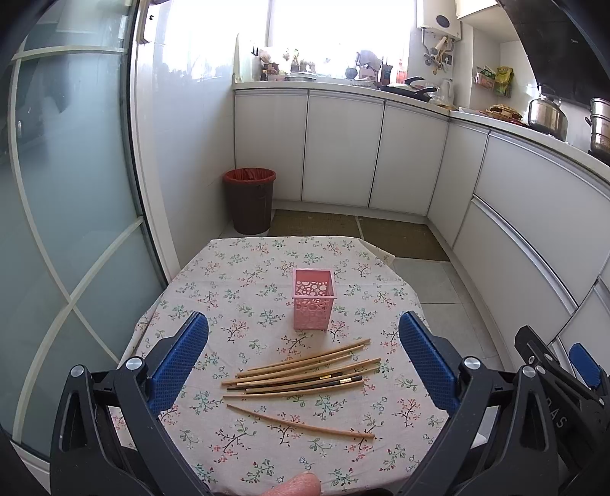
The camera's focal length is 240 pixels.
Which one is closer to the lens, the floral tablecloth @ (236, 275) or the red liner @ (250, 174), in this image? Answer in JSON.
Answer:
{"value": "floral tablecloth"}
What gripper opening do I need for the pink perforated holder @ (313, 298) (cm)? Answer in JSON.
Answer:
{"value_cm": 7.1}
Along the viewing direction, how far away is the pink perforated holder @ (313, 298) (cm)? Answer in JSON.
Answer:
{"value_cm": 39.2}
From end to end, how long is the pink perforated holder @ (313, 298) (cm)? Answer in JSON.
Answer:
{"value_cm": 12.2}
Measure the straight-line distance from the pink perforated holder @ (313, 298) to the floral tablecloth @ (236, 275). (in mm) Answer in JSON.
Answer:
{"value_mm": 257}
